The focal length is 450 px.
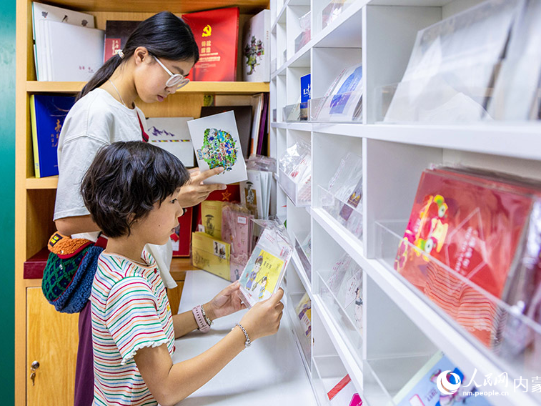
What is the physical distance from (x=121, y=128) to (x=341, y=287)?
0.97 meters

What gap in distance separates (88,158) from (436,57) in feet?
3.86

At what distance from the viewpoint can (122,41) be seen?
230 centimetres

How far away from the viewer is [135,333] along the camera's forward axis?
105cm

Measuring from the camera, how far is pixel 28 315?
2184mm

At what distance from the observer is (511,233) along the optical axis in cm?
46

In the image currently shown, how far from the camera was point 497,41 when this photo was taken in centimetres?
48

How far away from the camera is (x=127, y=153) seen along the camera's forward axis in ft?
3.94

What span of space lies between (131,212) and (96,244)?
1.88 ft

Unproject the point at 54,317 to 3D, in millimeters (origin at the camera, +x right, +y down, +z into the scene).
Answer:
(-1042, 550, 2184)

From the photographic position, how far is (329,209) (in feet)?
3.72

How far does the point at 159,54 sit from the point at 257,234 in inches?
32.7

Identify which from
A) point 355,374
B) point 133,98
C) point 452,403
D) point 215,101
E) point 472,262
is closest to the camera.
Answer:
point 472,262

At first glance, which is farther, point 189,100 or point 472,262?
point 189,100

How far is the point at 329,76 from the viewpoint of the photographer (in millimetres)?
1254

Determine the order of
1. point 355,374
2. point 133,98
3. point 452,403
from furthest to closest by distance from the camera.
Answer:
point 133,98 > point 355,374 > point 452,403

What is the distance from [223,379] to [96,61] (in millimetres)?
1785

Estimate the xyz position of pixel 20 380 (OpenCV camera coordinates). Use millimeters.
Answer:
(-1224, 869, 2211)

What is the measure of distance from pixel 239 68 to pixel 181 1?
456mm

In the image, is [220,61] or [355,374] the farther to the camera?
[220,61]

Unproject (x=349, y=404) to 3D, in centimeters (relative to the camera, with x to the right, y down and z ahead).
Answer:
(17, 44, 99)

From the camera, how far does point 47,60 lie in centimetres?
213

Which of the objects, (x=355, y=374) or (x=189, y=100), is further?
(x=189, y=100)
